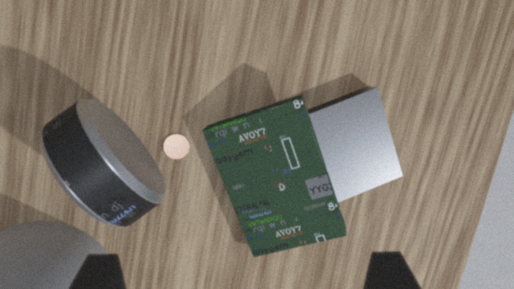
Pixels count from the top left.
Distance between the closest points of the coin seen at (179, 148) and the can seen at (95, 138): 1 centimeter
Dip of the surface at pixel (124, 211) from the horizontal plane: 40 deg
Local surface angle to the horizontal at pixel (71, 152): 27 deg
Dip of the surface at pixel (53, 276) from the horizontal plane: 89 deg
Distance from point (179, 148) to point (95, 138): 9 centimeters
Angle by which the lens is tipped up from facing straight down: 15 deg
